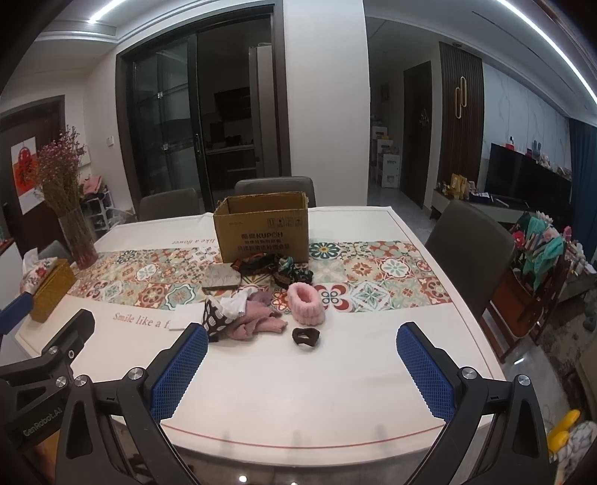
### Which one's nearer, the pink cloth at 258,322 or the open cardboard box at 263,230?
The pink cloth.

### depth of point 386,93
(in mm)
3144 millimetres.

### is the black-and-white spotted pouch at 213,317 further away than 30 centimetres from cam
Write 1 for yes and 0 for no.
1

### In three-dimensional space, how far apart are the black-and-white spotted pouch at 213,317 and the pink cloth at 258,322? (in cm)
8.6 centimetres.

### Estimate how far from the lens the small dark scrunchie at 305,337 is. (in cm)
39.8 centimetres.

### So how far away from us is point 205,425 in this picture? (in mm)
254 millimetres.

